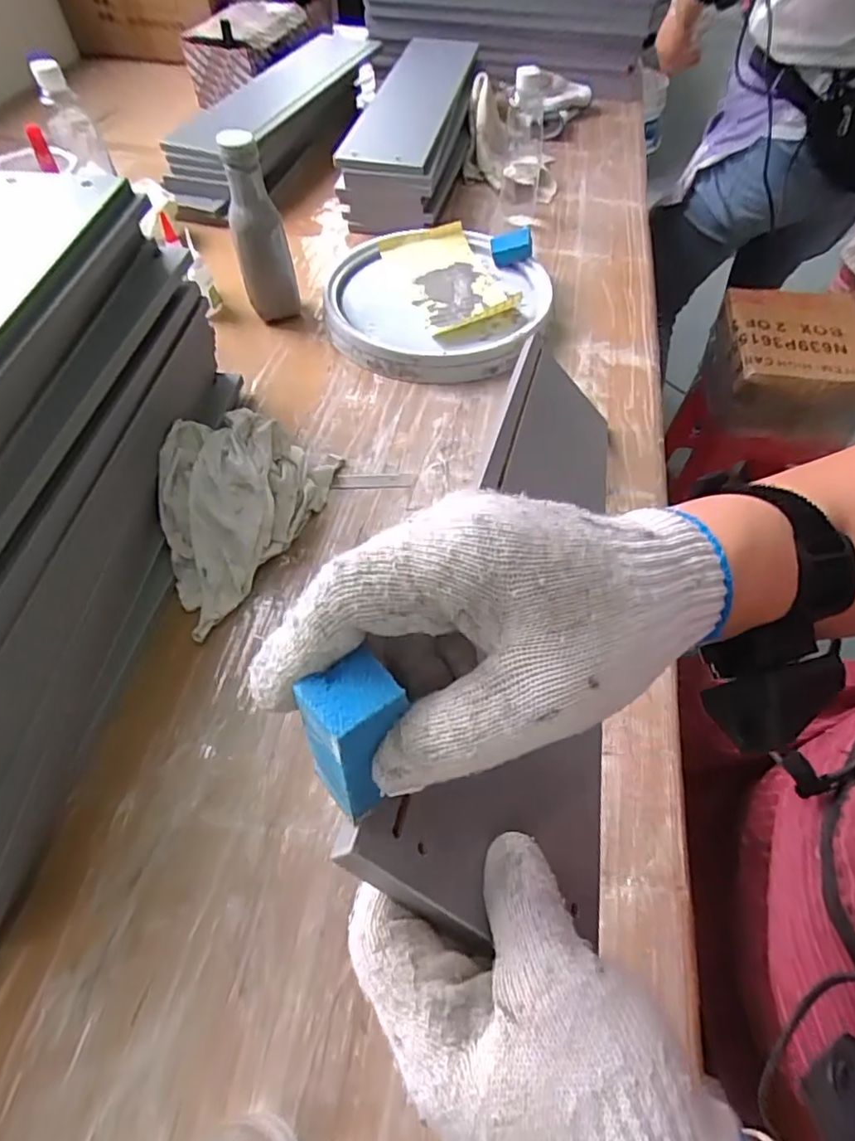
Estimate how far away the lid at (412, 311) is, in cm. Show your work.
Edge pixels: (324, 307), (552, 307)
Actual size ≈ 29.7 cm
Size in the image = 552 − 324 = 228 px
Focal length ≈ 590 px
Distance = focal length × actual size / size in the image = 590 × 29.7 / 228 = 76.9 cm
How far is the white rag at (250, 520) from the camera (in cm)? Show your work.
Edge pixels: (341, 460), (192, 636)
Actual size ≈ 21.1 cm
Size in the image = √((341 − 192)² + (636 − 460)²) = 231 px
Distance = focal length × actual size / size in the image = 590 × 21.1 / 231 = 53.9 cm
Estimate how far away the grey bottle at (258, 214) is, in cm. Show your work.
Edge pixels: (233, 129), (280, 322)
Actual size ≈ 23.6 cm
Size in the image = √((280 − 233)² + (322 − 129)²) = 199 px
Distance = focal length × actual size / size in the image = 590 × 23.6 / 199 = 70.0 cm
